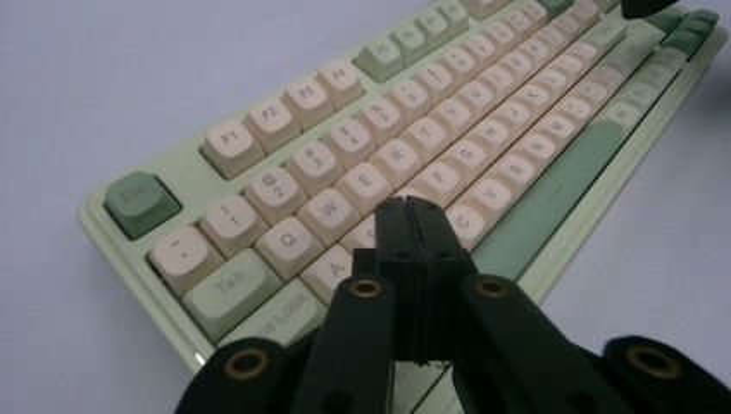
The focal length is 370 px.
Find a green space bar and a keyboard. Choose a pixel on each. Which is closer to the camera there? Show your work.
Green space bar: pixel (506, 250), depth: about 13.7 cm
Keyboard: pixel (495, 109), depth: about 17.6 cm
Depths: 13.7 < 17.6
Closer: green space bar
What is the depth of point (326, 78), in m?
0.16
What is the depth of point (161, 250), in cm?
11.8
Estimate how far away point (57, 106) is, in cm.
19.2
